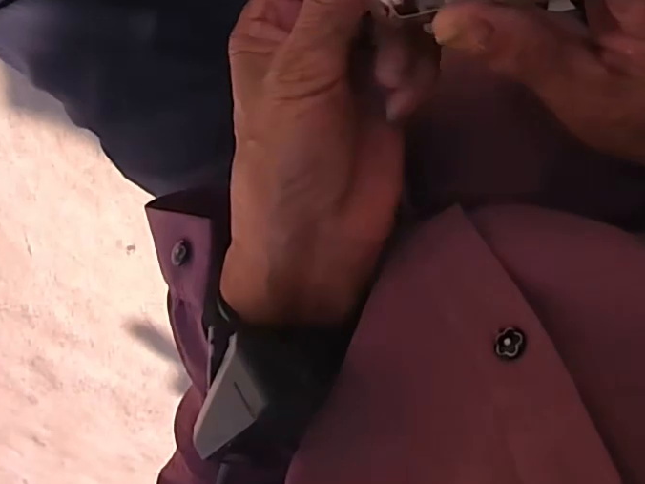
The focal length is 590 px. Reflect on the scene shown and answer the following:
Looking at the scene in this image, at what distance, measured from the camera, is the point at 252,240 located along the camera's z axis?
21.0 centimetres

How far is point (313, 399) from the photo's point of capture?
0.800ft

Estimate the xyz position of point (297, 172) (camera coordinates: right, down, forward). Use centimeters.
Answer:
(-0.8, -2.3, 19.2)

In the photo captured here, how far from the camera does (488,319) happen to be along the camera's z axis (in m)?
0.211

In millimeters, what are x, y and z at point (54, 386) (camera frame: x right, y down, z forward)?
(-555, 319, 1106)

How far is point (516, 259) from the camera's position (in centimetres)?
21.1

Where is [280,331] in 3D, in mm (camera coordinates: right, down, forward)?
(-17, 36, 233)

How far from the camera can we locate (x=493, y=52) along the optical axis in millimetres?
153

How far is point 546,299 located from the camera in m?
0.201

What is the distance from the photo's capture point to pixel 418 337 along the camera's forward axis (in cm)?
22.0

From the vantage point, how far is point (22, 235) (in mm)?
836

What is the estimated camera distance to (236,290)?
0.228 m

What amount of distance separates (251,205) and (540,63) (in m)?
0.108
